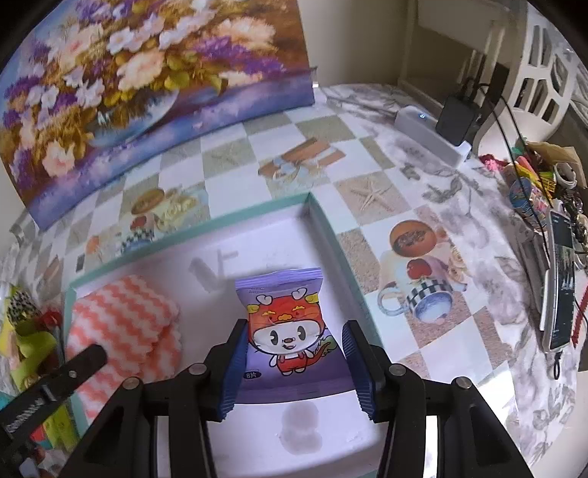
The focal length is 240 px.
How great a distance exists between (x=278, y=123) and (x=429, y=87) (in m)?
0.43

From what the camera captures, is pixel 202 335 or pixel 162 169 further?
pixel 162 169

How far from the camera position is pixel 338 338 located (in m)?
0.16

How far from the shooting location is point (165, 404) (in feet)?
0.19

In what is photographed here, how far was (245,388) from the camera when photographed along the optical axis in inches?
3.53

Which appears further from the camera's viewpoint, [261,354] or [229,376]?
[261,354]

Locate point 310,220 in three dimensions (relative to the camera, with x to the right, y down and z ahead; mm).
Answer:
(16, -17, 216)

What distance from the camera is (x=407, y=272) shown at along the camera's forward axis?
18.9 cm

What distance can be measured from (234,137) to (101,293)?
0.837 ft

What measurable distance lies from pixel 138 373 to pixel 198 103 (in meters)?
0.34

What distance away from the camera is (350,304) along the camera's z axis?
0.17 metres

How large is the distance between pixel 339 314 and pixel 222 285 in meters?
0.10

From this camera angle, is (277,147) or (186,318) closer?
(186,318)

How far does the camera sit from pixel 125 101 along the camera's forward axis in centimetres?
23.3

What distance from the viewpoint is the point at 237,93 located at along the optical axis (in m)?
0.29

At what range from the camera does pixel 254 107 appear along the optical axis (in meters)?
0.31

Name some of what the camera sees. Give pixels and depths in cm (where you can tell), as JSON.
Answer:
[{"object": "flower painting", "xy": [137, 82]}, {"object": "cartoon character", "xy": [286, 326], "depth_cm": 11.1}, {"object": "tray", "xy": [328, 238], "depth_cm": 18.9}, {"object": "phone", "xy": [560, 283]}]

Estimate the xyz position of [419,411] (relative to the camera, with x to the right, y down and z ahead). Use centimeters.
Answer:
(3.8, 5.0, 4.8)
